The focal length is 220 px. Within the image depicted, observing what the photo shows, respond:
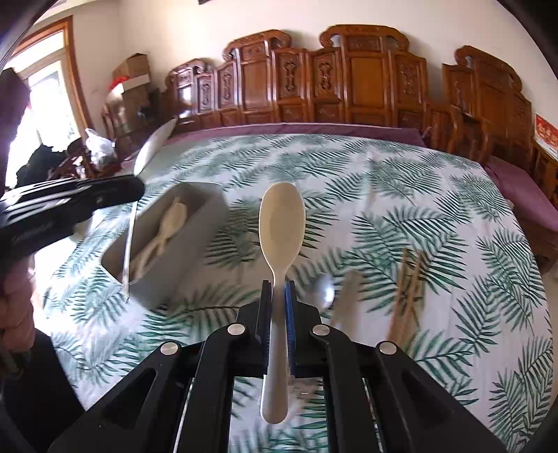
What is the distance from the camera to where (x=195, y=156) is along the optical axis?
2.037ft

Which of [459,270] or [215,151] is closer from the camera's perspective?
[459,270]

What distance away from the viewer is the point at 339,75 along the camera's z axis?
3.032ft

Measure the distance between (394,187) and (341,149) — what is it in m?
0.203

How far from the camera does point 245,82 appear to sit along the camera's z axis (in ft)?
3.833

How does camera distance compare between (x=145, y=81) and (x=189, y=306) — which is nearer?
(x=189, y=306)

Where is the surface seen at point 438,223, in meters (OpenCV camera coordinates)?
(0.243, -0.017, 0.259)

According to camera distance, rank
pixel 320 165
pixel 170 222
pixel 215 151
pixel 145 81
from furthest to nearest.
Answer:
pixel 145 81 > pixel 215 151 > pixel 320 165 > pixel 170 222

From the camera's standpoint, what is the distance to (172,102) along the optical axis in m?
1.483

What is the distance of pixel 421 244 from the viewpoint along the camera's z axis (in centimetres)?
23.9

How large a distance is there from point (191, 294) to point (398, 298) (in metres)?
0.236

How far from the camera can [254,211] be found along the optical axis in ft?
1.125

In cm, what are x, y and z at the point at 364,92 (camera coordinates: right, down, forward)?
(47.2, -78.3, 91.4)

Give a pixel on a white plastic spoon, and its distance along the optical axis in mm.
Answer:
[281,223], 143 mm

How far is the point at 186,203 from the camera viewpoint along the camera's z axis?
36.4 centimetres

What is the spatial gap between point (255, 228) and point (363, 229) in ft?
0.503

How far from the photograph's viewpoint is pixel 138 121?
142.9 centimetres

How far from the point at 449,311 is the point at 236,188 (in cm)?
39.8
